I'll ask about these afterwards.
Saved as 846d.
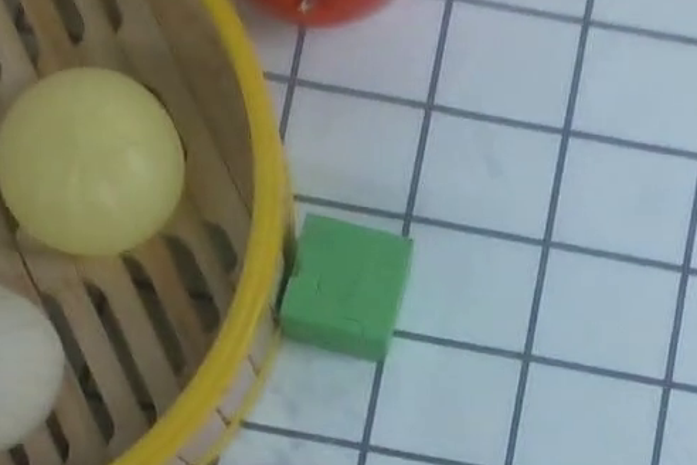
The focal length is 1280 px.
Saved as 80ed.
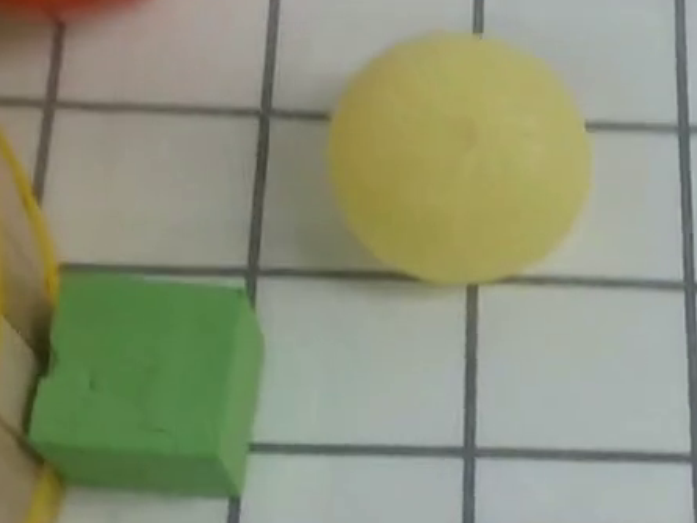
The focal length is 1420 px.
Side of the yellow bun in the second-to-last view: left.
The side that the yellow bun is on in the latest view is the right.
